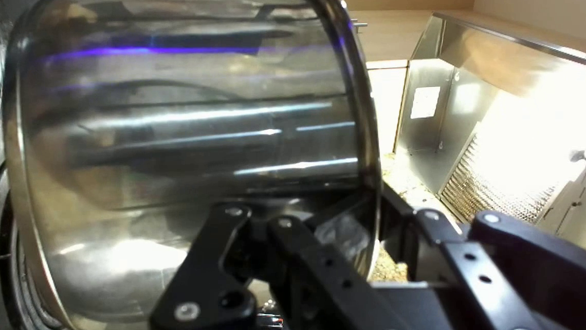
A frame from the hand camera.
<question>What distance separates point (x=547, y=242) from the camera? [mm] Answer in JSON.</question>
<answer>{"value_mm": 110}</answer>
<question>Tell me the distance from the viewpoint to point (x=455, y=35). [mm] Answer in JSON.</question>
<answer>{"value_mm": 962}</answer>
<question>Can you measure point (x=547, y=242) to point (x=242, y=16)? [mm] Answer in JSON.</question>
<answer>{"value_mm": 129}</answer>
